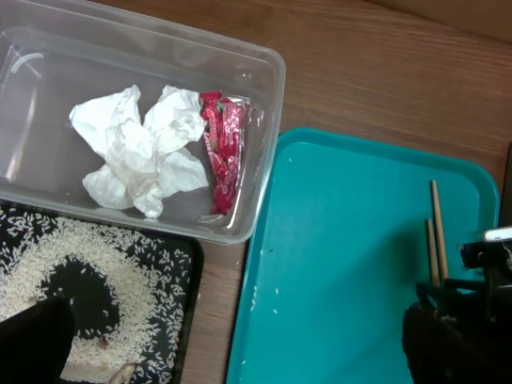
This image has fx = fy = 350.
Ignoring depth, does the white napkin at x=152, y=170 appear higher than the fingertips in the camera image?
Yes

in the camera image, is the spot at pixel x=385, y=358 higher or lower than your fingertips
Lower

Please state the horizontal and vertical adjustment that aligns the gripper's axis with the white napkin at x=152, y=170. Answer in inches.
Left 3.6 inches, then down 2.6 inches

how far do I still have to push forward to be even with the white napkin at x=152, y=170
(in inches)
Approximately 10.4 inches

